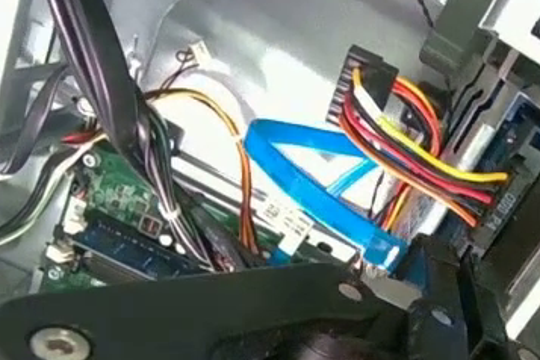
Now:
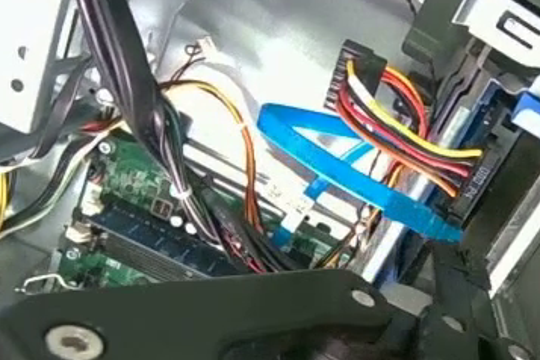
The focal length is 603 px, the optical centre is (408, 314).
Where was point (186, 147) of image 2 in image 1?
[177, 160]
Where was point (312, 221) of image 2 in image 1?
[312, 241]
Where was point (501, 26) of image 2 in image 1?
[537, 32]
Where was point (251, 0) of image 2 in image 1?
[248, 2]
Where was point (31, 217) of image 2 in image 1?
[10, 233]
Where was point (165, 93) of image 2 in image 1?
[152, 102]
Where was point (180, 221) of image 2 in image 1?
[170, 240]
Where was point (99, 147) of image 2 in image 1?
[82, 160]
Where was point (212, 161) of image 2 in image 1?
[205, 175]
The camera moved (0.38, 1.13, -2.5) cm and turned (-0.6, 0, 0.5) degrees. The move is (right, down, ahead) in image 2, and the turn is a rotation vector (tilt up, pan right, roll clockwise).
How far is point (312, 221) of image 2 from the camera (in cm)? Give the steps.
In image 1: (312, 241)
Lens distortion: small
Without the rotation = (312, 241) rotated by (0.6, 0, -0.5) degrees = (311, 235)
Shift in y = 235 - 221 = 14 px
Pixels from centre = 235 - 314 = -79 px
Depth = (focal length * move down - pixels from centre * move ahead) / shift = (603 * 1.13 - (-79) * (-2.5)) / 14 = (681.39 - 197.5) / 14 = 483.89 / 14 = 34.6 cm
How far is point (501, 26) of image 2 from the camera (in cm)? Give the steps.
In image 1: (537, 32)
Lens distortion: small
Without the rotation = (537, 32) rotated by (0.6, 0, -0.5) degrees = (535, 23)
Shift in x = 535 - 501 = 34 px
Pixels from centre = 535 - 408 = 127 px
Depth = (focal length * move right - pixels from centre * move ahead) / shift = (603 * 0.38 - 127 * (-2.5)) / 34 = (229.14 - (-317.5)) / 34 = 546.64 / 34 = 16.1 cm
